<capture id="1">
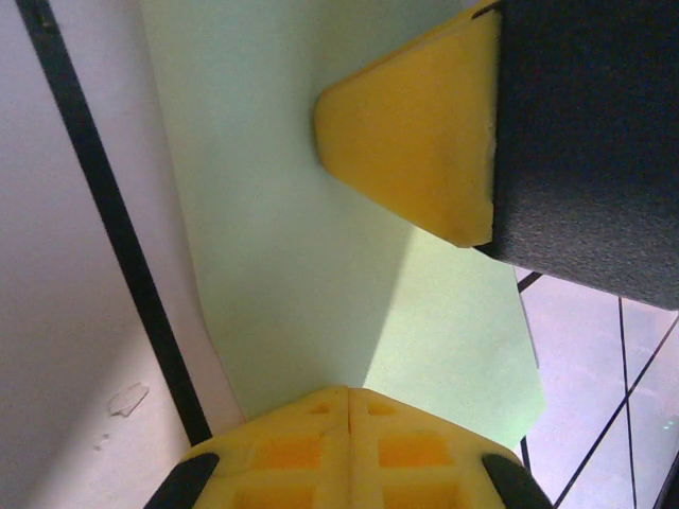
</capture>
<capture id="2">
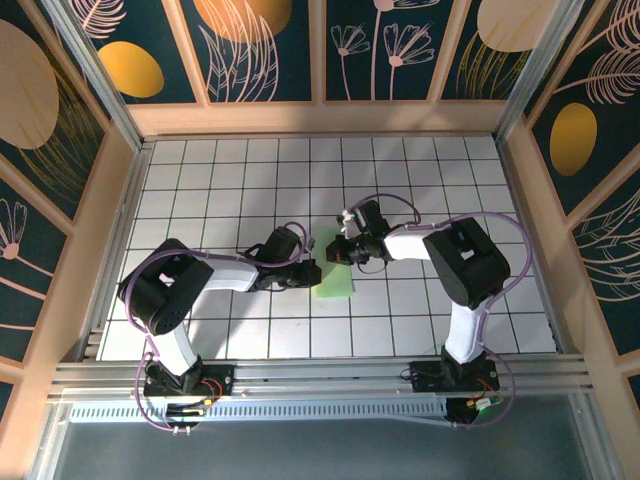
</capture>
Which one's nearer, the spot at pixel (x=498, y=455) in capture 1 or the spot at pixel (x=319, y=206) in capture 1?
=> The spot at pixel (x=498, y=455) in capture 1.
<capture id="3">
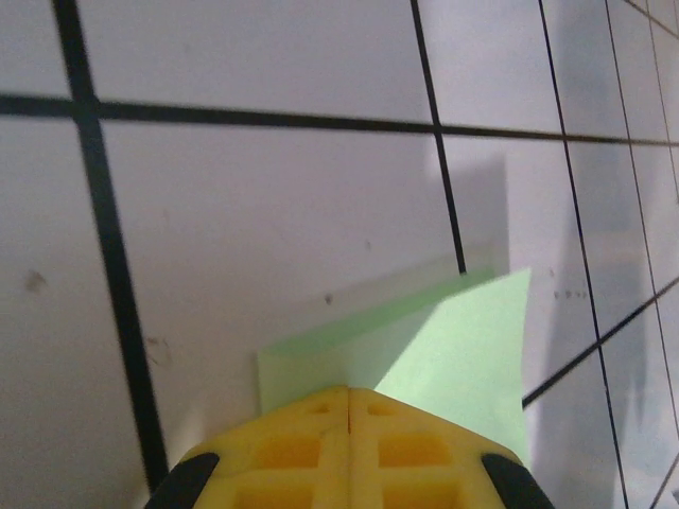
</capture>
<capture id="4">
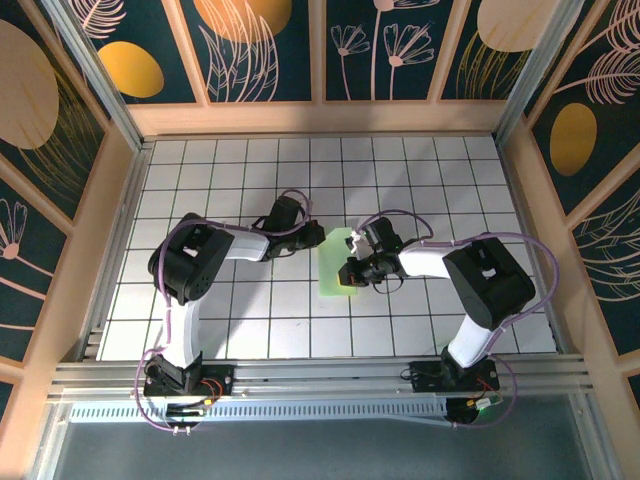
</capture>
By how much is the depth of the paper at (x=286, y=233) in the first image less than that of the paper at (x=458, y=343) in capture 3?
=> 1.6 in.
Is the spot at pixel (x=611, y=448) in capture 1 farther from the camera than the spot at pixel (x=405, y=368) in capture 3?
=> Yep.
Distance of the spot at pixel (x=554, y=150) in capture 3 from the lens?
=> 7.5 in.
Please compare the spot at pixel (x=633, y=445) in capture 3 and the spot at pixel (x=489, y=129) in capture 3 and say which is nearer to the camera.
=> The spot at pixel (x=489, y=129) in capture 3.
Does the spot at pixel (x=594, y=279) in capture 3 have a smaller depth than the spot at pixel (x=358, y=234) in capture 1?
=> Nope.
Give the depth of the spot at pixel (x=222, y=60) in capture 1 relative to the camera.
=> 2.9 in.
